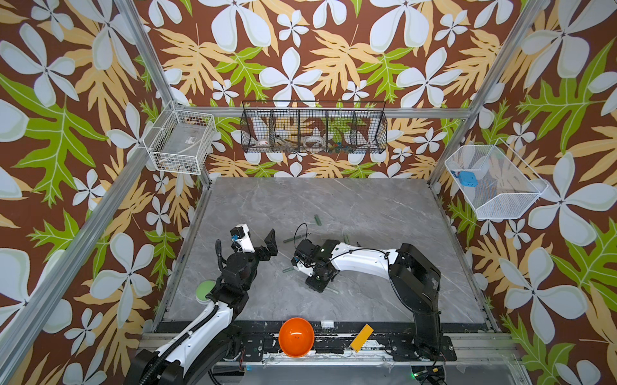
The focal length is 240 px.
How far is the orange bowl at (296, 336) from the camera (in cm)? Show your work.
Edge pixels: (282, 323), (309, 350)
Real span ~ 11.4 cm
Span in the image = sqrt((309 - 282)**2 + (350 - 323)**2) = 38 px
Depth = focal length * real span / span in the image = 240 * 11.4 / 38 = 72.0 cm
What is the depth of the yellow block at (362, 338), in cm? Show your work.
Edge pixels: (353, 348), (371, 327)
Real span ~ 8.9 cm
Span in the image = sqrt((371 - 353)**2 + (348 - 327)**2) = 28 px
Depth = focal length * real span / span in the image = 240 * 8.9 / 28 = 76.3 cm
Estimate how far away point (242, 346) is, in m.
0.753
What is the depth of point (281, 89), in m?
0.894
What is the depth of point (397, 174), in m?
1.240
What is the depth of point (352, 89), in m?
0.892
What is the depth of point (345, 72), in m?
0.846
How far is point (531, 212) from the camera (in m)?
0.699
